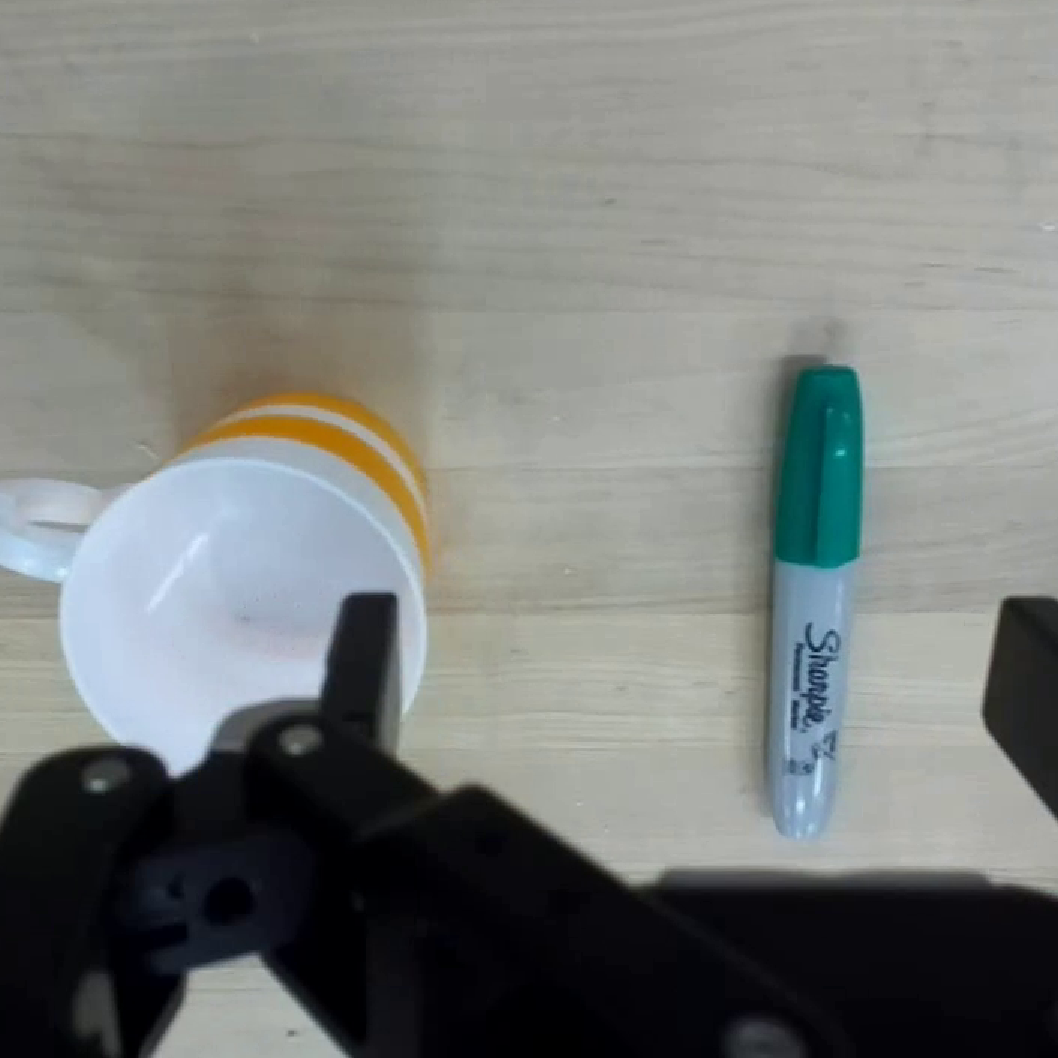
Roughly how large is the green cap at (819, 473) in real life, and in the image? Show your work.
Physical span ≈ 5.2 cm
Endpoints: (816, 565), (824, 366)
Span in the image = √((824 - 816)² + (565 - 366)²) = 199 px
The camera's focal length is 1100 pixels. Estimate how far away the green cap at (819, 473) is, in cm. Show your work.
Distance from the camera = focal length · physical span / span in the image = 1100 · 5.2 / 199 = 28.7 cm
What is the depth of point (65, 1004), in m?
0.080
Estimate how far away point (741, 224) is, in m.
0.279
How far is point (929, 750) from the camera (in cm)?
32.7
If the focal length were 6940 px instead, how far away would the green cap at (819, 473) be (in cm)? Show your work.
Distance from the camera = focal length · physical span / span in the image = 6940 · 5.2 / 199 = 181.3 cm
